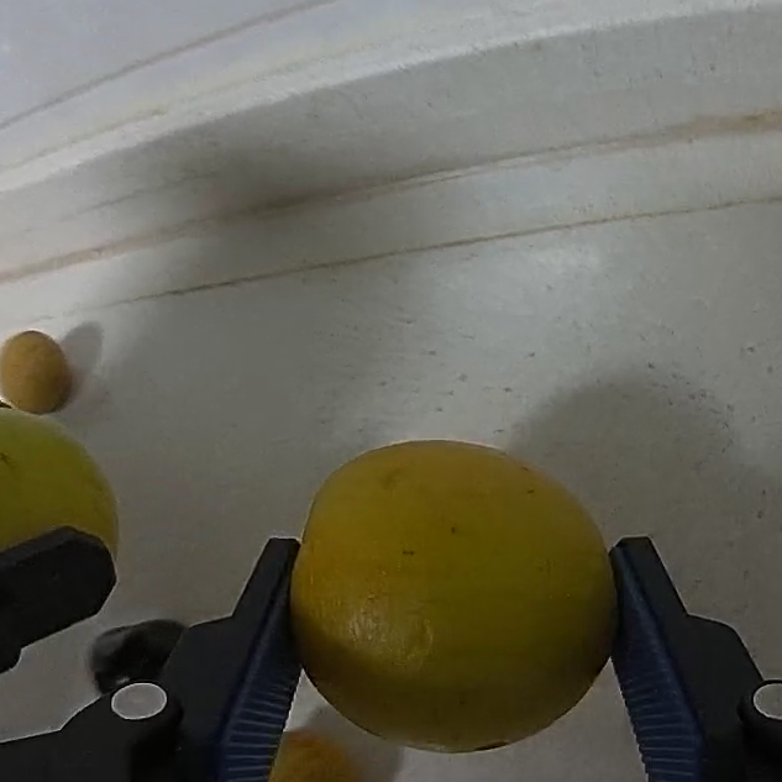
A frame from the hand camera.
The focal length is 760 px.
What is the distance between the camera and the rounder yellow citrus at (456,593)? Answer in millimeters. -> 93mm
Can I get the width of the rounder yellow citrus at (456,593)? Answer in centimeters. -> 4.6cm
